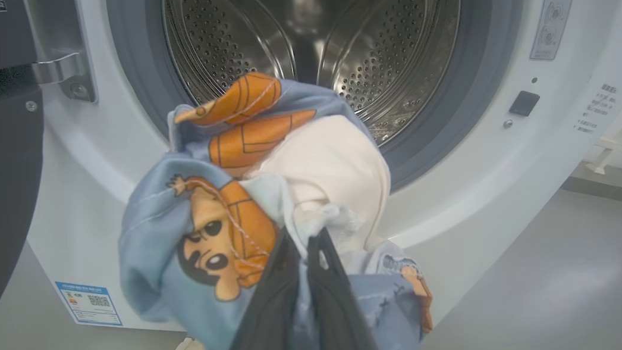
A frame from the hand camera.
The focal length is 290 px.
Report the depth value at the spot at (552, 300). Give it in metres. 0.71
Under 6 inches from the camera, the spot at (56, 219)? No
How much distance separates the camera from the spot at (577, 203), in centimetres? 125
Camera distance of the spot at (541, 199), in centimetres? 33
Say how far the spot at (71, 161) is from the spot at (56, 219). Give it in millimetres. 87
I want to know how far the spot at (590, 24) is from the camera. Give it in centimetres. 24
